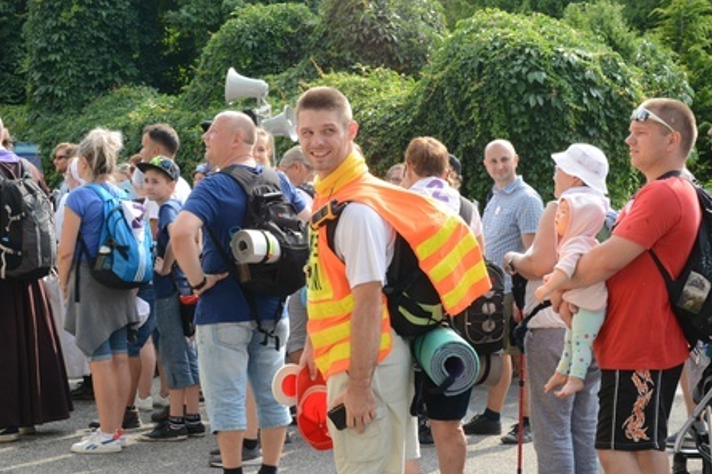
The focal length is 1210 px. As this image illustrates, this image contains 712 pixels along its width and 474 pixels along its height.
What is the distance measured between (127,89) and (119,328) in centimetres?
1403

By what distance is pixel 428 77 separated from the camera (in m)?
12.3

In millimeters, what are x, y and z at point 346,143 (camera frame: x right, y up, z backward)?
(-36, 362, -4756)

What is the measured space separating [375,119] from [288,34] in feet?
22.5

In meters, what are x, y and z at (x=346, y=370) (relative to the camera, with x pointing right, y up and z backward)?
(-0.04, -0.50, -4.57)

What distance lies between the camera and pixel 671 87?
13.6 meters

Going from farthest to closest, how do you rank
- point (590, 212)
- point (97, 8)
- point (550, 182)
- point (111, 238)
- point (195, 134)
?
point (97, 8) → point (195, 134) → point (550, 182) → point (111, 238) → point (590, 212)

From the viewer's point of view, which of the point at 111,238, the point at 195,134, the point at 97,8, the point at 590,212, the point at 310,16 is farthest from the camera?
the point at 97,8

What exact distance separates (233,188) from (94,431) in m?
2.85

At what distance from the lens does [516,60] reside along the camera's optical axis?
11159 mm

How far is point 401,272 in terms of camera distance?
4.69 m

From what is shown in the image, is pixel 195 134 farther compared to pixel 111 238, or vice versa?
pixel 195 134

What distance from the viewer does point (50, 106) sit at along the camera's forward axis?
23.2 metres

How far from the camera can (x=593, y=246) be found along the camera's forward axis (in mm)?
5048

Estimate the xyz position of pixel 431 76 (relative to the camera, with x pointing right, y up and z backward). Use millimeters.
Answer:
(758, 1605, -12190)

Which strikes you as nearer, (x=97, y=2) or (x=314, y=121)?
(x=314, y=121)

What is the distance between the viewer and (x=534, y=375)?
5.93 m

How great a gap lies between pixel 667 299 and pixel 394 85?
9708mm

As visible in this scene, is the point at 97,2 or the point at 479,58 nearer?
the point at 479,58

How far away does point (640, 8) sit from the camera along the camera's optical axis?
68.3 feet

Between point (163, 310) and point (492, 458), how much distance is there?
264cm

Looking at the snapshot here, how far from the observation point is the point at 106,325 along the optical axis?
808 centimetres

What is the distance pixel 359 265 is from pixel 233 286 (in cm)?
222
